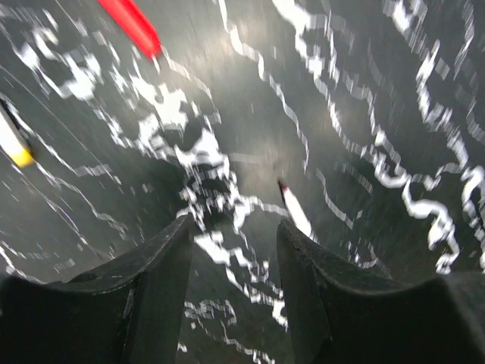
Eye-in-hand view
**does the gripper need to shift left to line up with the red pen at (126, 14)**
yes

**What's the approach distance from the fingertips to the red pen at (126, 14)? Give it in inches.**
3.5

